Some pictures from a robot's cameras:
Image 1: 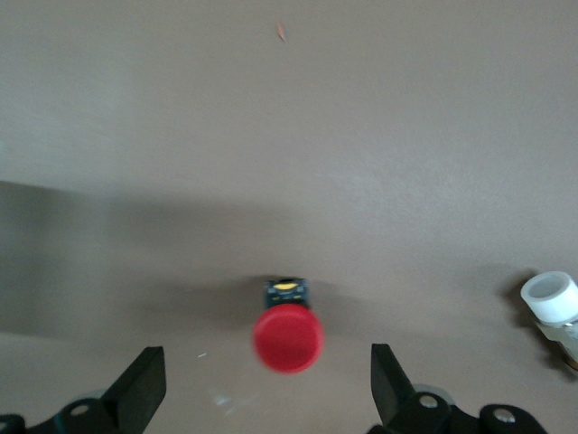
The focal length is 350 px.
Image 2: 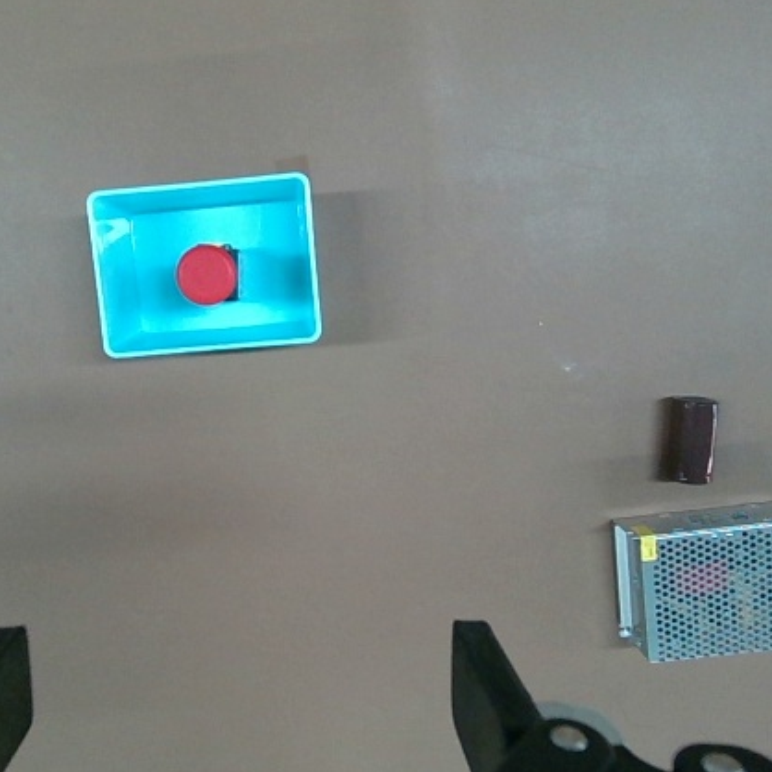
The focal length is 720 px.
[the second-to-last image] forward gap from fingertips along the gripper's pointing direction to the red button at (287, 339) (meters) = 0.03
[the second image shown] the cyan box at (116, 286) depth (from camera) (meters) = 0.50
